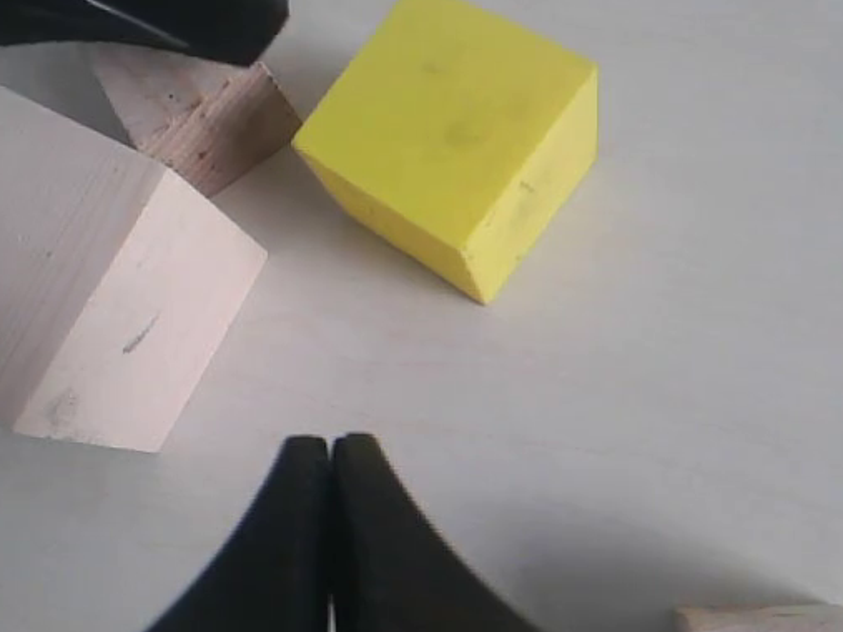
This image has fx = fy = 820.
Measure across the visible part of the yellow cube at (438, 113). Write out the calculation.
Physical size ≈ 7.8 cm
Endpoints: (359, 55), (561, 204)
Size in pixels = sqrt((561 - 359)^2 + (204 - 55)^2) = 251 px
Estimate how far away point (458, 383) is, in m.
0.259
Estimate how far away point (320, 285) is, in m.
0.284
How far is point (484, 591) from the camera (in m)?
0.077
